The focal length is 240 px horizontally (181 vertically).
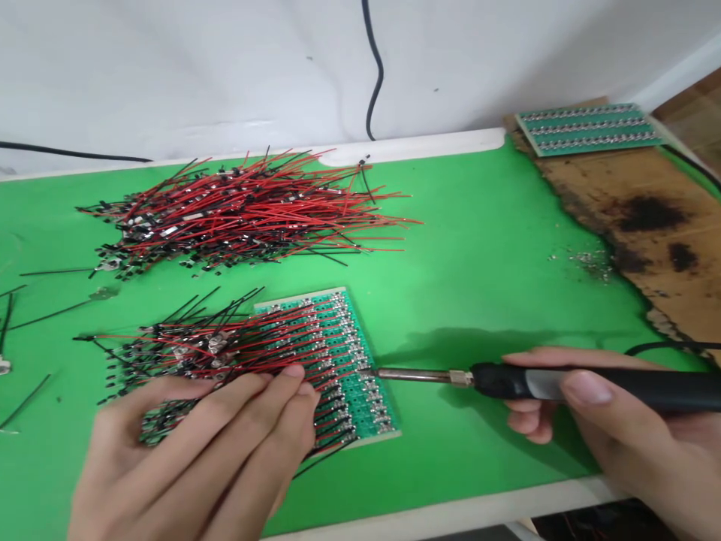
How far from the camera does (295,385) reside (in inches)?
5.27

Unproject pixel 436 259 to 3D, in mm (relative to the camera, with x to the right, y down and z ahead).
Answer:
(61, -12, 211)

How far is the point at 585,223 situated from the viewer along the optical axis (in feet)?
0.785

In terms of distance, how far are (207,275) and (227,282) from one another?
0.017 meters

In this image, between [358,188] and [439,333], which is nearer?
[439,333]

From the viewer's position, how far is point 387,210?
223 mm

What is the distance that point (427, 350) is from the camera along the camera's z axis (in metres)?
0.184

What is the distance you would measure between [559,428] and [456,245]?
0.162 meters

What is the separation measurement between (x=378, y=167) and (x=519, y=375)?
0.239 m

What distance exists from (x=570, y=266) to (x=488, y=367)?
0.496 feet

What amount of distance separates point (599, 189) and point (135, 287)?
1.366 ft

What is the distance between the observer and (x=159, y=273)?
0.552 ft

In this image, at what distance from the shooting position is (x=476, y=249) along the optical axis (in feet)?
0.722

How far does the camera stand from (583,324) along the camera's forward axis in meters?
0.210

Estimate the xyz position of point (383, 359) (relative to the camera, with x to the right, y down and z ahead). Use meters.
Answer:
(0.015, 0.085, 0.177)

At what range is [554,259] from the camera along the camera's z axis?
22.6cm

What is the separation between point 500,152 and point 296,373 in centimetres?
32.3

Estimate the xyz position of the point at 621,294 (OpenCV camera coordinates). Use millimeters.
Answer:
(204, 25, 225)

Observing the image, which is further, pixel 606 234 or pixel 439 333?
pixel 606 234

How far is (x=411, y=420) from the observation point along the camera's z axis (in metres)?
0.163
